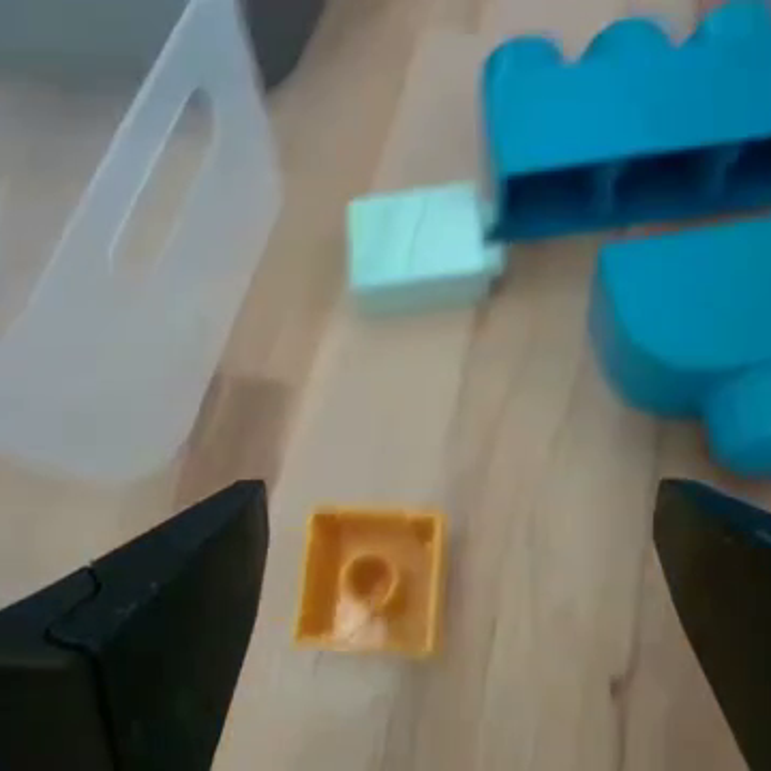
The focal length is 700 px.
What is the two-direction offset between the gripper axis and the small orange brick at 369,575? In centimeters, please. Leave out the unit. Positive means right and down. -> (-1.9, 3.9)
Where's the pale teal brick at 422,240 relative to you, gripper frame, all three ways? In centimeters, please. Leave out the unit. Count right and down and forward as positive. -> (-0.6, -2.8, 10.7)
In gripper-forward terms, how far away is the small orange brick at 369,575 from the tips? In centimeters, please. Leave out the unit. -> 4.0
